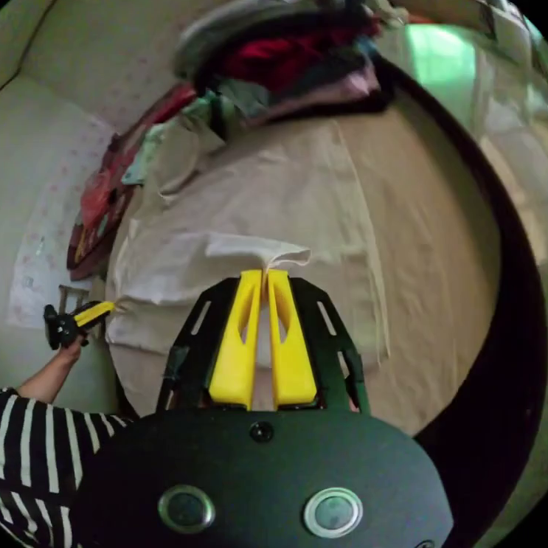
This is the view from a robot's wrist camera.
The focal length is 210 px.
Input: How far are point (80, 247) and point (286, 361) from each other, in centimetres?
Output: 206.6 cm
Input: What's the distance from my viewpoint to point (430, 220), in centimetres?
Output: 19.3 cm
Input: what is distance of point (125, 296) to the camera
In centimetres, please.
Output: 42.4 cm
Input: Camera-to-point (93, 392) range, in centimetres?
Output: 119.2 cm
